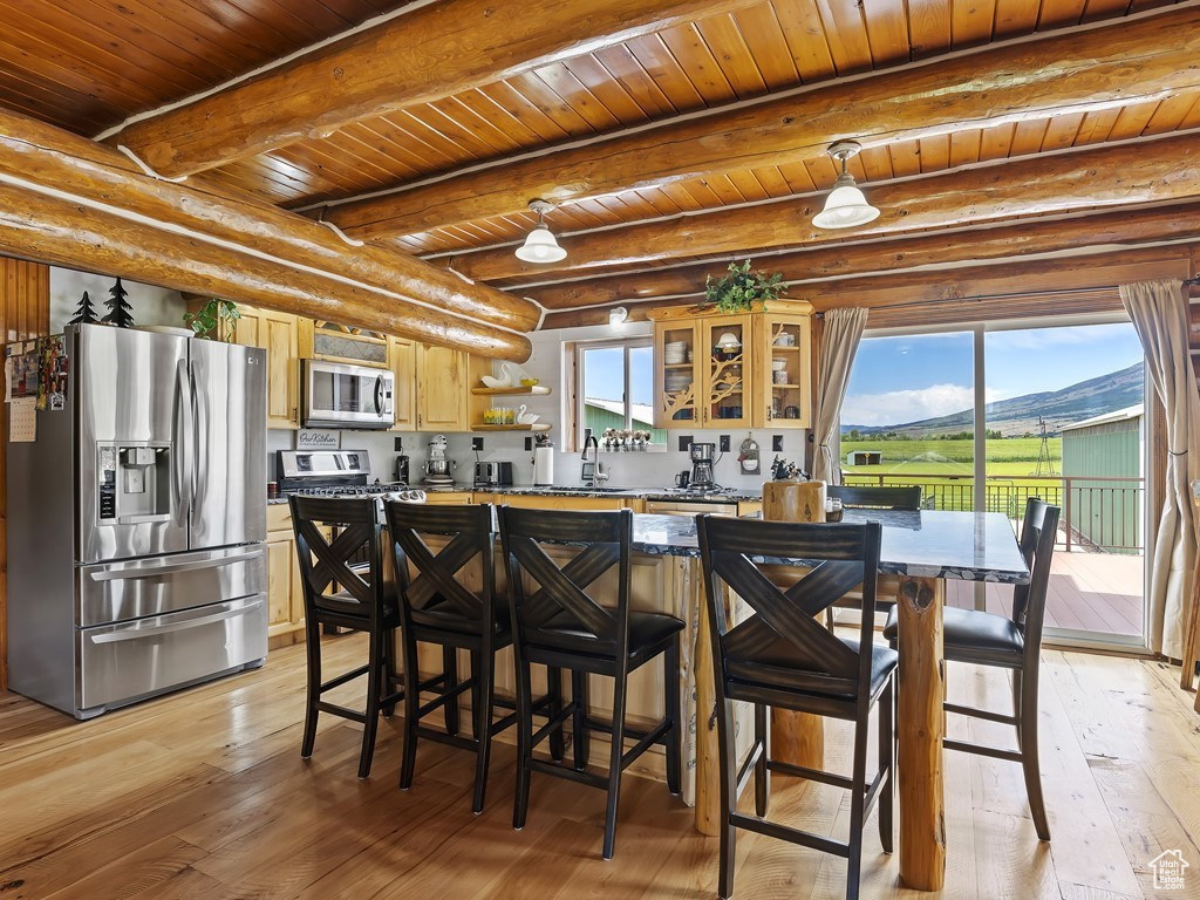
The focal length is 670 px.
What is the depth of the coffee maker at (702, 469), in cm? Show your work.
Opposite edges: (702, 442), (702, 491)
Physical size ≈ 38.0 cm
Size in pixels = 491 − 442 = 49 px
Depth = focal length × physical size ÷ size in pixels = 670 × 38.0 ÷ 49 = 519.6 cm
